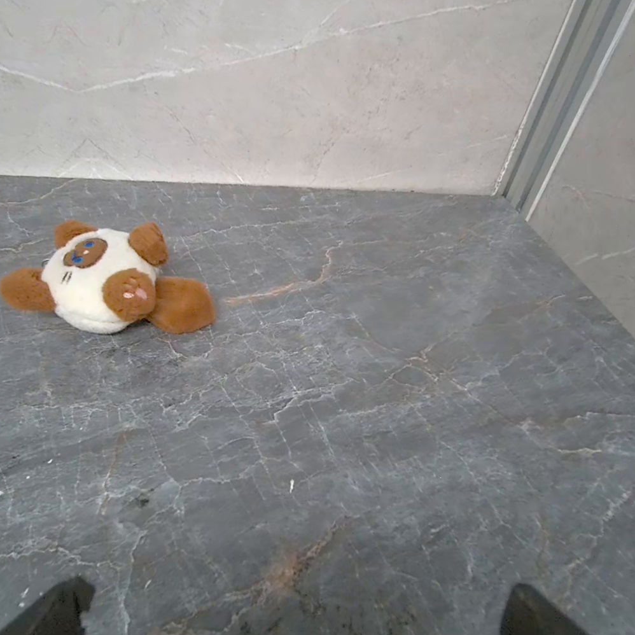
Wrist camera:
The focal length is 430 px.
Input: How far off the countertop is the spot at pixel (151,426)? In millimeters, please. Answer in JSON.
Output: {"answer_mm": 0}
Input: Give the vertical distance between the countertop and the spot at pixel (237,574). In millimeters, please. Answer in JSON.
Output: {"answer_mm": 0}
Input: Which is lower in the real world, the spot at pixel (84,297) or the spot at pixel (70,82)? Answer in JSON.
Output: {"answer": "spot at pixel (84,297)"}
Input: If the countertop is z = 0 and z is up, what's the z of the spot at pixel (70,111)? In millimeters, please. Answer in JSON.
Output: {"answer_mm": 44}
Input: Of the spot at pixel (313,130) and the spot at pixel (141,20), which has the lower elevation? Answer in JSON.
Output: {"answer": "spot at pixel (313,130)"}
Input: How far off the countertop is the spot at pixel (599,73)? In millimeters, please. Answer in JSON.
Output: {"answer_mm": 110}
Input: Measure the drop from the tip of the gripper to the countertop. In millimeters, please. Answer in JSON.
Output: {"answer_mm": 78}
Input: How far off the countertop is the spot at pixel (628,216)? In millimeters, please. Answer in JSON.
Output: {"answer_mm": 37}
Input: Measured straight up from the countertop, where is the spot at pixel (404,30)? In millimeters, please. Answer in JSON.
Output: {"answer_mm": 119}
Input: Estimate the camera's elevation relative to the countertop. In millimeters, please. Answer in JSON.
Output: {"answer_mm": 180}
